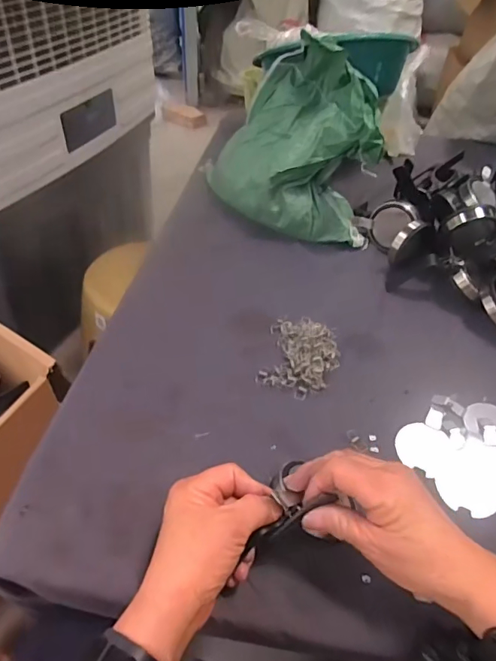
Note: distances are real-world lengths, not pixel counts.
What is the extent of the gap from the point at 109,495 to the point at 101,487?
0.011 m

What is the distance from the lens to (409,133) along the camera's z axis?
88.3cm

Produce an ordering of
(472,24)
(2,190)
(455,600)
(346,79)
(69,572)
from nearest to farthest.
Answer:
(455,600) → (69,572) → (346,79) → (2,190) → (472,24)

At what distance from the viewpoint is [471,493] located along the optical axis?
1.397 ft

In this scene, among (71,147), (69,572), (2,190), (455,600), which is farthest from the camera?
(71,147)

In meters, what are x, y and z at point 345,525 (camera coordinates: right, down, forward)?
(0.066, 0.132, 0.322)

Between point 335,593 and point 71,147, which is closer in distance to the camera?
point 335,593

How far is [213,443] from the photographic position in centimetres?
44.8

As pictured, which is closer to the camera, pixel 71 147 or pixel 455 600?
pixel 455 600

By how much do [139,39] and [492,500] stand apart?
1035mm

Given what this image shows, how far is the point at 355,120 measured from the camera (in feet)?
1.953

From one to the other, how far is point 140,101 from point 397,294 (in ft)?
2.452

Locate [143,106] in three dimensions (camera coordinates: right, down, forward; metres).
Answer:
(-0.231, -0.498, 1.058)

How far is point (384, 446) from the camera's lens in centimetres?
45.2

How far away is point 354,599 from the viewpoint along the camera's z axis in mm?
362

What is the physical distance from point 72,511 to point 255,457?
0.162 m

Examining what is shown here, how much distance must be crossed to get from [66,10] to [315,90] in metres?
0.457

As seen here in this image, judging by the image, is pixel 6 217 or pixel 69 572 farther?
pixel 6 217

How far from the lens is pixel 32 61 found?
76.3 cm

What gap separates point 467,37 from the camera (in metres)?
1.844

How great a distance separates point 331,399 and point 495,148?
2.532 feet

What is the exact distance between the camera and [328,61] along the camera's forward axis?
668mm

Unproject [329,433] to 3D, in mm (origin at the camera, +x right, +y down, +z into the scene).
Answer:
(79, 99, 461)
